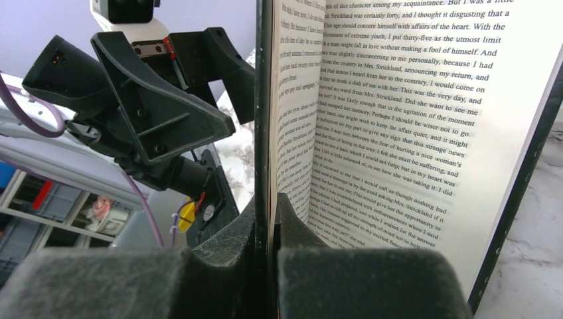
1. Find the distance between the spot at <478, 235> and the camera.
~5.6 in
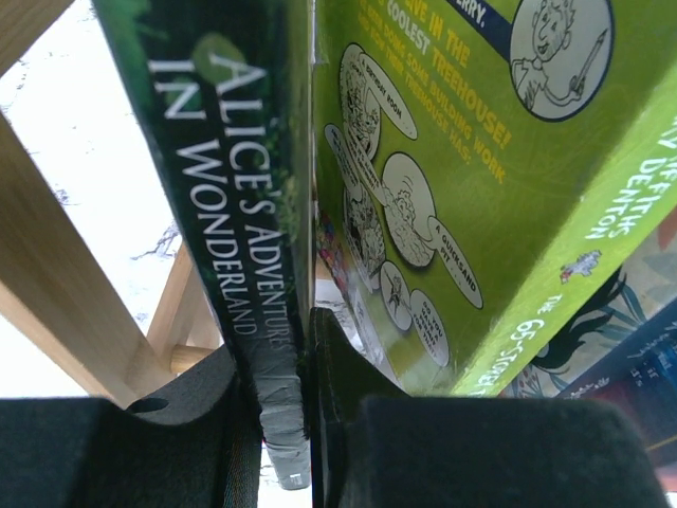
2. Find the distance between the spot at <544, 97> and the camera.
~3.2 in
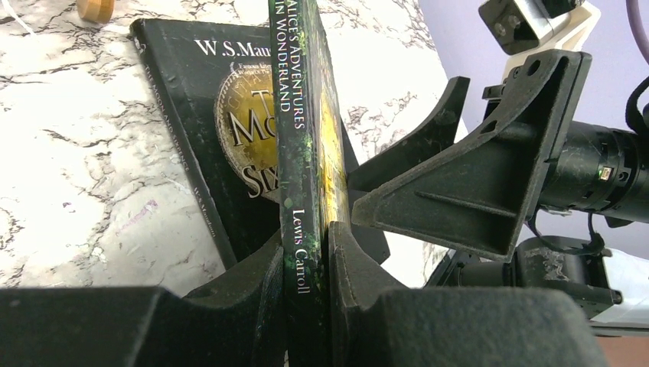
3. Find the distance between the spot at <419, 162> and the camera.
~10.2 in
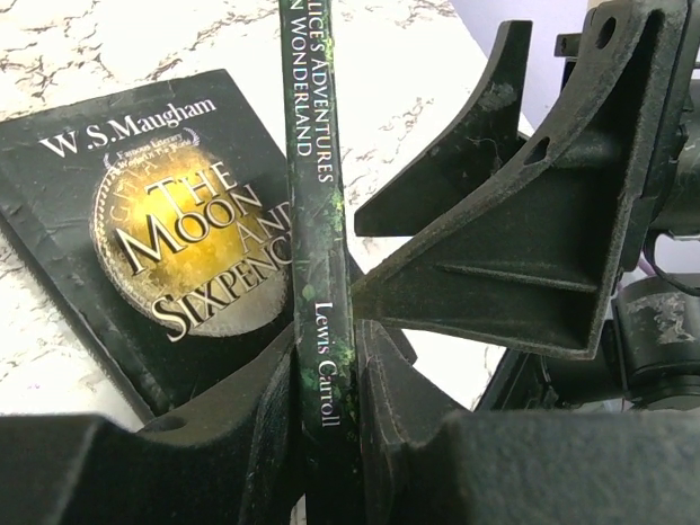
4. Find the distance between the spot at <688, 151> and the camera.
~6.4 in
